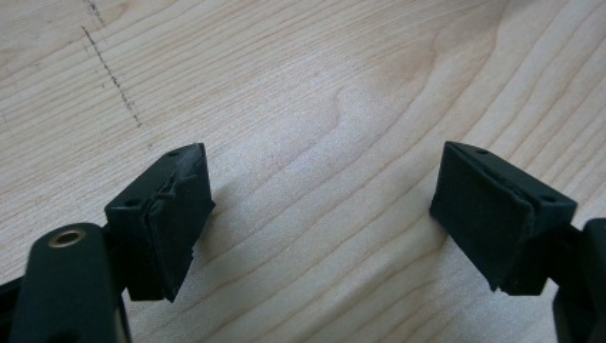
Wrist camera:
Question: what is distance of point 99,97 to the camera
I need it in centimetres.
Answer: About 12.1 cm from the camera.

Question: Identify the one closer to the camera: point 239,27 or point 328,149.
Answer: Point 328,149.

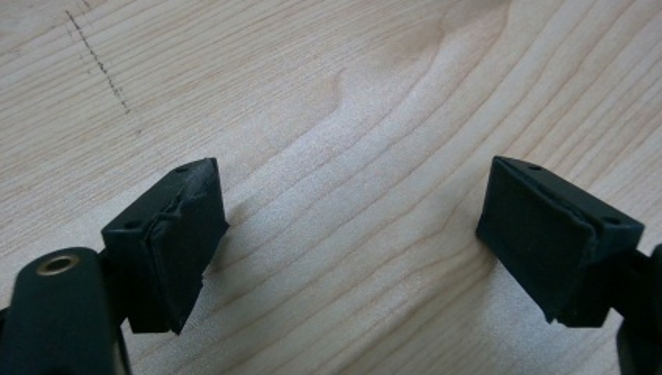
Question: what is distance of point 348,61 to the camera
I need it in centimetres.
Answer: About 13.0 cm from the camera.

